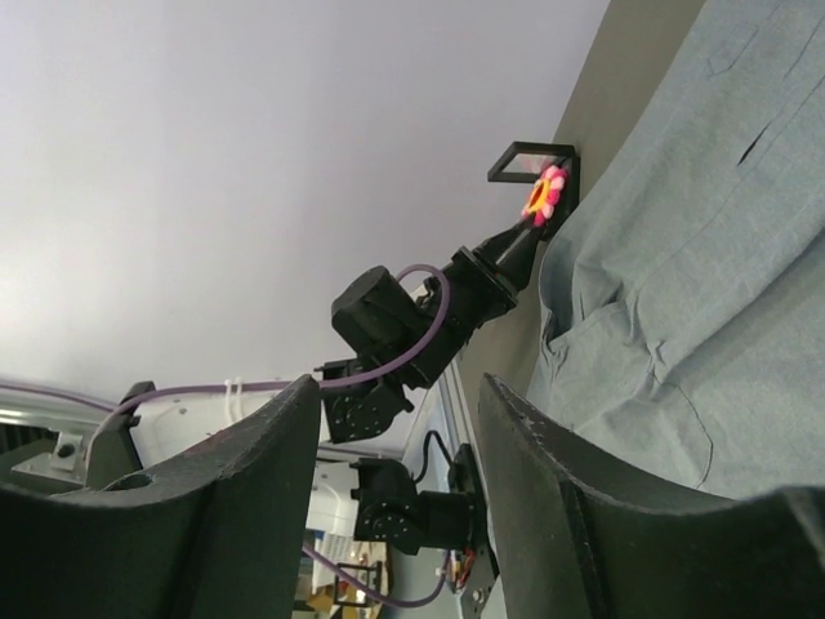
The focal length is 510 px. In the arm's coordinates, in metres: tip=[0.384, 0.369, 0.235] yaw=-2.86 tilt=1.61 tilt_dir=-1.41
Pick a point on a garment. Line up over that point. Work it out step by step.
Garment: at (683, 277)
Spot straight below the gripper: right of the picture
Error right in the picture: about -0.028 m
Error up in the picture: about 0.164 m
Picture right, in the arm's axes = (cos(yaw), sin(yaw)) = (cos(-2.86), sin(-2.86)) = (-0.961, -0.278)
Picture up, in the arm's axes = (-sin(yaw), cos(yaw)) = (0.278, -0.961)
Move = error right * picture right + error up * picture up = -0.028 * (-0.961, -0.278) + 0.164 * (0.278, -0.961) = (0.073, -0.150) m
Target = tip + move = (0.384, 0.369) + (0.073, -0.150) = (0.457, 0.219) m
Length of the move = sqrt(0.073^2 + (-0.150)^2) = 0.167 m
Already lined up (within 0.02 m)? 0.167 >= 0.02, so no
